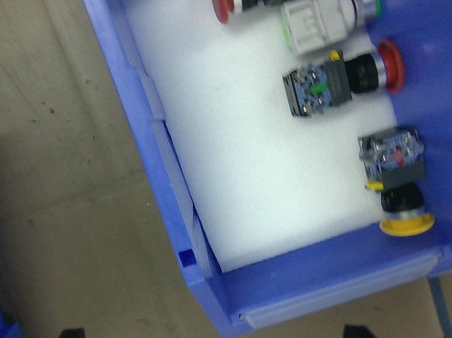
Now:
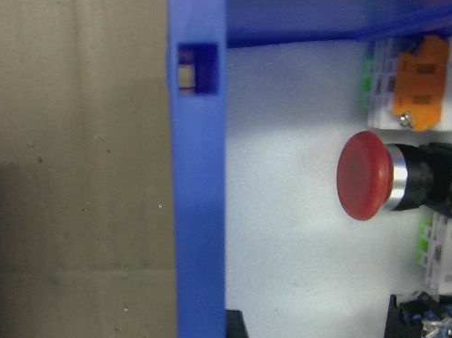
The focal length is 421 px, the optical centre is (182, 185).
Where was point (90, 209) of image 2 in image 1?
[98, 135]
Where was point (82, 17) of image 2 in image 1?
[48, 0]
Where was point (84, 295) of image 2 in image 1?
[114, 203]
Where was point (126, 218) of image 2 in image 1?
[125, 133]
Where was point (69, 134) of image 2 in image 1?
[66, 86]
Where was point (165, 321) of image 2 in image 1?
hidden
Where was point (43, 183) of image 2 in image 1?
[59, 127]
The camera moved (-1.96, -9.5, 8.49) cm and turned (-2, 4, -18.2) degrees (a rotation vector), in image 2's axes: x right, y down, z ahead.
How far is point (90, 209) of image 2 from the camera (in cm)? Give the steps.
Match in image 1: (98, 135)
Lens distortion: small
Without the rotation = (98, 135) rotated by (2, -4, 18.2) degrees = (90, 90)
Parallax in y = 90 − 209 = -119 px
Pixels from centre = 90 − 185 = -95 px
Depth = (focal length × move down − pixels from centre × move ahead) ÷ parallax = (421 × (-9.5) − (-95) × 8.49) ÷ (-119) = (-3999.5 − (-806.55)) ÷ (-119) = -3192.95 ÷ (-119) = 26.8 cm
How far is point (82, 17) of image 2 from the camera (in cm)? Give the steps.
Match in image 1: (48, 0)
Lens distortion: small
Without the rotation = (48, 0) rotated by (2, -4, 18.2) degrees = (83, -60)
Parallax in y = -60 − 17 = -77 px
Pixels from centre = -60 − 185 = -245 px
Depth = (focal length × move down − pixels from centre × move ahead) ÷ parallax = (421 × (-9.5) − (-245) × 8.49) ÷ (-77) = (-3999.5 − (-2080.05)) ÷ (-77) = -1919.45 ÷ (-77) = 24.9 cm
